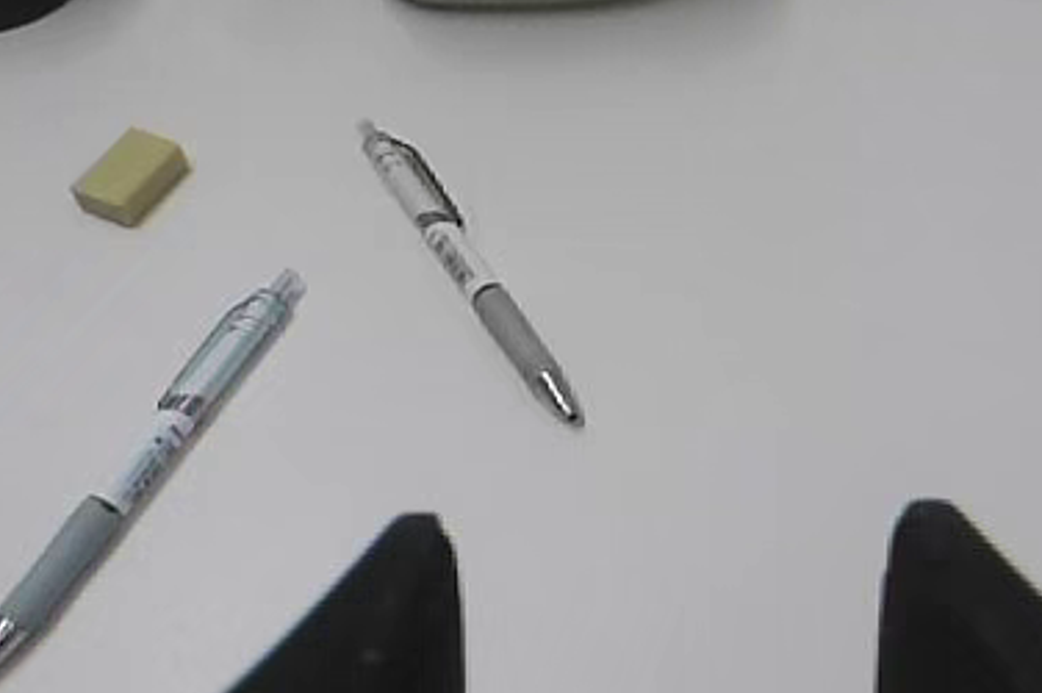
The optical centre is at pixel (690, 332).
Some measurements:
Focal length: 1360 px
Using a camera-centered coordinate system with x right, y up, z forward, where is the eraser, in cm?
(-18.3, 5.1, 45.1)
